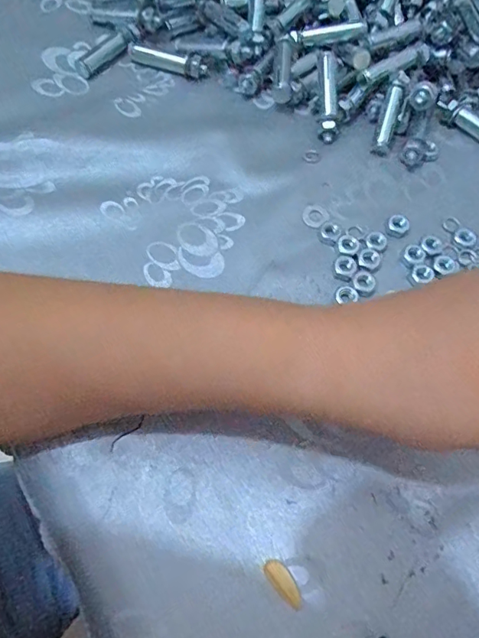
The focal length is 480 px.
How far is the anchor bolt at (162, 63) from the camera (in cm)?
32.6
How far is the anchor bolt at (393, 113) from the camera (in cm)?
31.1
